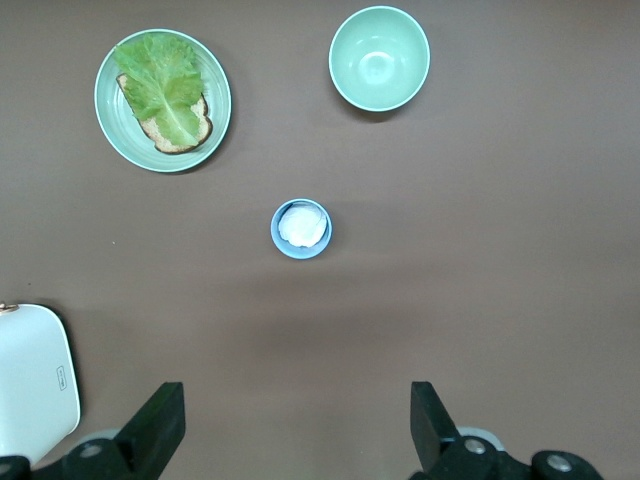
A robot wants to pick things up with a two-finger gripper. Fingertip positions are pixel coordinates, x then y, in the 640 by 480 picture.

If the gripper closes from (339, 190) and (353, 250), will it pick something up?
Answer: No

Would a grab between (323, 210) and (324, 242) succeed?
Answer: No

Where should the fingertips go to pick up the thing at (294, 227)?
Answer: [[272, 212], [335, 216]]

